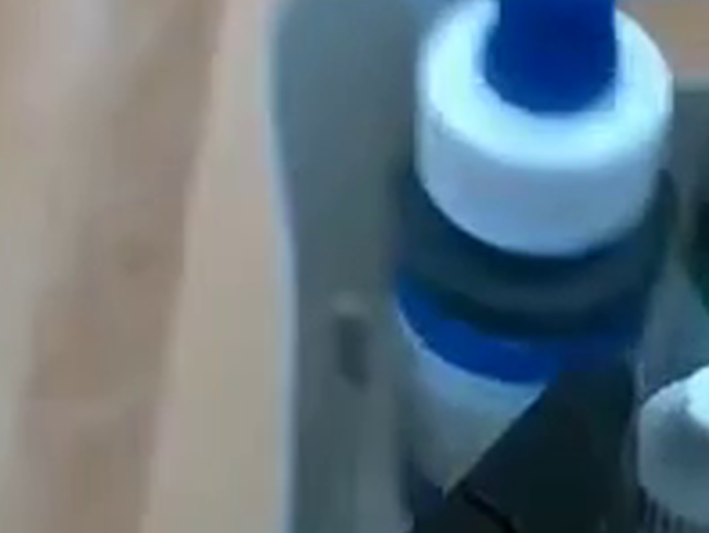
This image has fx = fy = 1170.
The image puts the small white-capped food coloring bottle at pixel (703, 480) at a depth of 3.7 in.
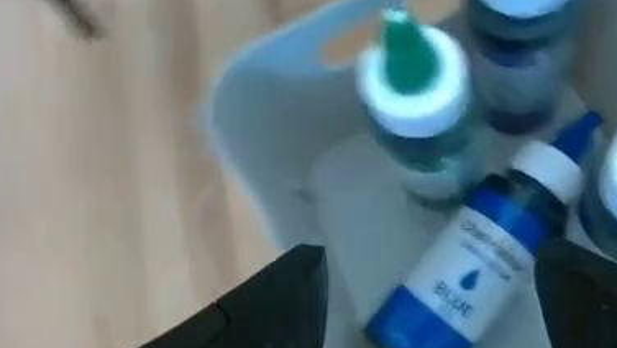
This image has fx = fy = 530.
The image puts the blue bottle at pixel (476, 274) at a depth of 6.6 in.
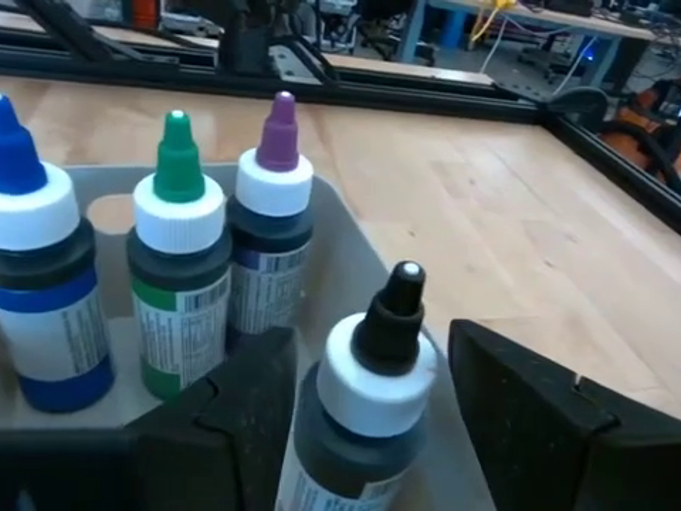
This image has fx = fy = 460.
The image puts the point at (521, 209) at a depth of 15.4 in.
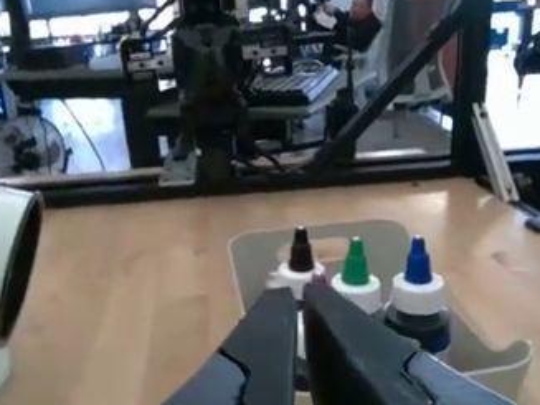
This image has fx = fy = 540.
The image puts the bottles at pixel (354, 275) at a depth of 11.8 in.
